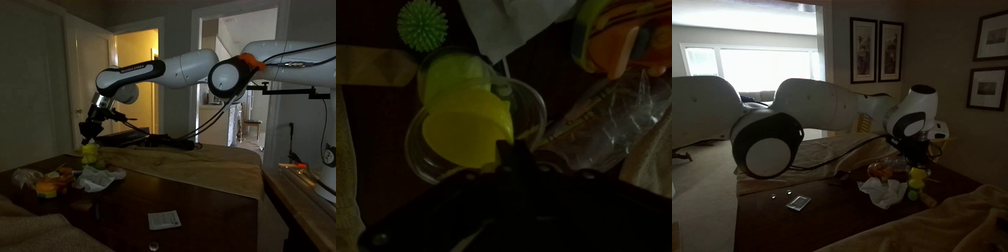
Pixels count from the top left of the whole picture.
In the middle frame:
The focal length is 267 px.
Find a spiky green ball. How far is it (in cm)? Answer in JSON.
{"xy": [422, 25], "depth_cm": 21.0}
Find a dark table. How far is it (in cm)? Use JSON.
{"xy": [382, 146], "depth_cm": 29.5}
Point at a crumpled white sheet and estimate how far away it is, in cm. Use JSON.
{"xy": [513, 21], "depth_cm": 21.5}
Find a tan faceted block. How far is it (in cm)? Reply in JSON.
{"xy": [368, 65], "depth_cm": 21.8}
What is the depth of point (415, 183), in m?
0.352
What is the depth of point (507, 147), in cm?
15.4
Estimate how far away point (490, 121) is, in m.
0.160
